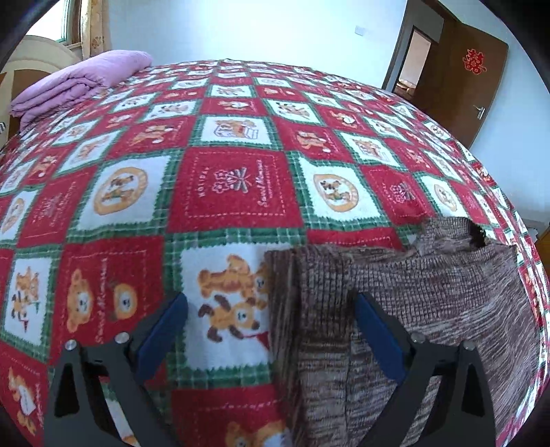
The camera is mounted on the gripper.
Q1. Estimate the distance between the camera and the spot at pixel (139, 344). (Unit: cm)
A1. 6.1 cm

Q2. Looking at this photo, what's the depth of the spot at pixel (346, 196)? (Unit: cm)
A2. 18.5 cm

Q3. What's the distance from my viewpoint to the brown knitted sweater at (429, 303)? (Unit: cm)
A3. 11.6 cm

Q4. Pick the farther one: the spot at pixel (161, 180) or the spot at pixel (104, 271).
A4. the spot at pixel (161, 180)

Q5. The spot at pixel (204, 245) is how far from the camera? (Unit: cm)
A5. 12.6 cm

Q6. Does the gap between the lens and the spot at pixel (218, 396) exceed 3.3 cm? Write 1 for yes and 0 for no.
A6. 1

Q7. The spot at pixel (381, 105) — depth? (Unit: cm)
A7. 46.7 cm

